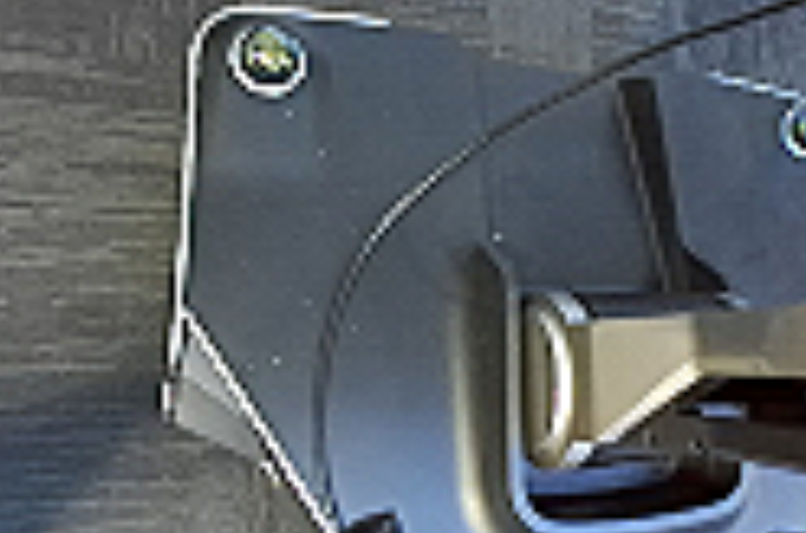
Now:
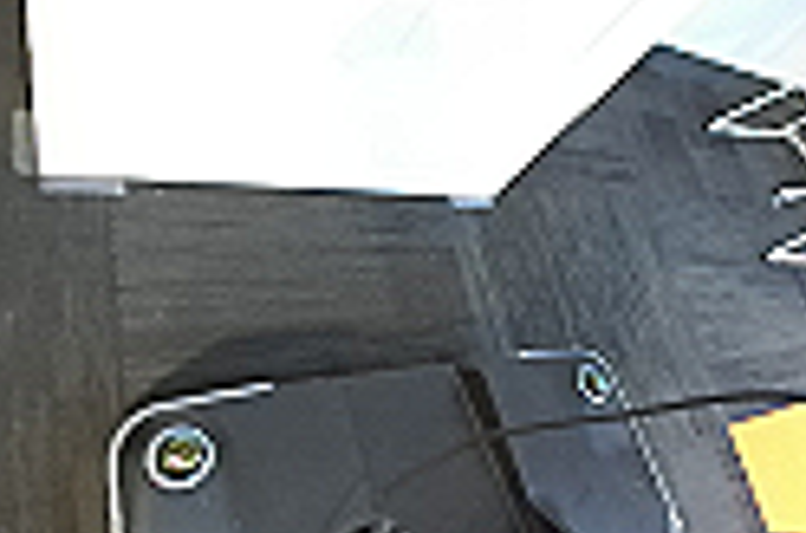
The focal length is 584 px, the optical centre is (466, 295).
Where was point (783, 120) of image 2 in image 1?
out of view
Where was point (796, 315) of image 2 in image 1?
out of view
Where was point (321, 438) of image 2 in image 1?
[436, 94]
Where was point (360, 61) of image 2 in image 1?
out of view
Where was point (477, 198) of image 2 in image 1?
out of view
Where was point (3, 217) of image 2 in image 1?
out of view
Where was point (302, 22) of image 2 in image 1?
out of view
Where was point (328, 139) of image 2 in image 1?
out of view
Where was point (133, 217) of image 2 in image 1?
out of view
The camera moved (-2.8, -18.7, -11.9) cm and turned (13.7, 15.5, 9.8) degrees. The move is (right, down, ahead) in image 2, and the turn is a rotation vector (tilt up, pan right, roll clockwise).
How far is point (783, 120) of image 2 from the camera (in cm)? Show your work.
Same point in image 1: out of view, so can't triangulate
Depth ≈ 236.0 cm
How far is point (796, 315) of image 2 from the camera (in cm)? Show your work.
Same point in image 1: out of view, so can't triangulate
Depth ≈ 185.5 cm
